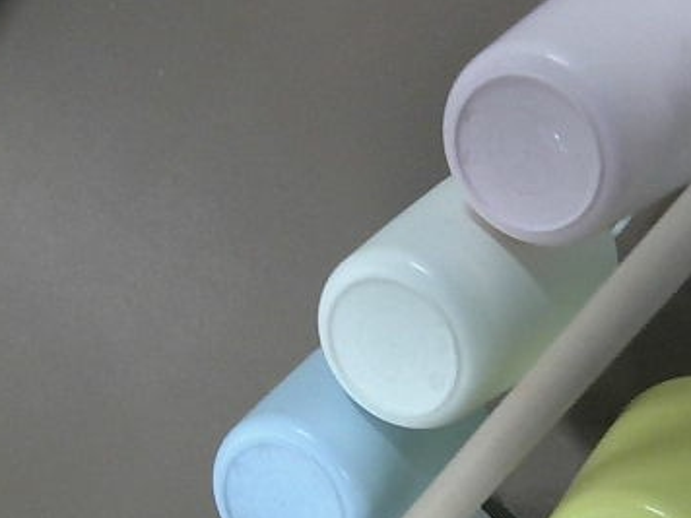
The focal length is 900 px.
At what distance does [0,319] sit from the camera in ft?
1.867

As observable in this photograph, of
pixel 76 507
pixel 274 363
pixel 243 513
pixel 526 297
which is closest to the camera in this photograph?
pixel 526 297

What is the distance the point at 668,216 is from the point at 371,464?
11.8 cm

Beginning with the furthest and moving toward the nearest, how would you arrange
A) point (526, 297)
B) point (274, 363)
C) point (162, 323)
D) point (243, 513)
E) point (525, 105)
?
point (162, 323) → point (274, 363) → point (243, 513) → point (526, 297) → point (525, 105)

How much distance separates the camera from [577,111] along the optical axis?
8.71 inches

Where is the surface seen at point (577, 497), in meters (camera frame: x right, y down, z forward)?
(0.062, 0.064, 0.237)

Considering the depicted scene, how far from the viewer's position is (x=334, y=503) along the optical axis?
0.875ft

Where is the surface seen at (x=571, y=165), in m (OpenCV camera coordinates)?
(0.057, -0.024, 0.229)

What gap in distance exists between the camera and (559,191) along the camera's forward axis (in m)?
0.234

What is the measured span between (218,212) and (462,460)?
28.1 cm

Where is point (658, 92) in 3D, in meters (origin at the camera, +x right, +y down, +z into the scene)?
(0.079, -0.042, 0.226)

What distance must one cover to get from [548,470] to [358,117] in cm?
18.8

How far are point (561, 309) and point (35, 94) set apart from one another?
384 mm

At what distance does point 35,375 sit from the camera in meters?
0.556

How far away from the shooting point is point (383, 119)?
43.1cm

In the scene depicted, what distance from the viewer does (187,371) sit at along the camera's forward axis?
19.63 inches

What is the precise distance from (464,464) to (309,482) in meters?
0.060

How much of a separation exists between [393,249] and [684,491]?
0.100 meters

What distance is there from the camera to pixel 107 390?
52.8cm

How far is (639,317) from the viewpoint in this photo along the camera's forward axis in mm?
208

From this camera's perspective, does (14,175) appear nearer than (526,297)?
No

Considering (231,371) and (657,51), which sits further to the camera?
(231,371)

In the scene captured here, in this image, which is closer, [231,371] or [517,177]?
[517,177]
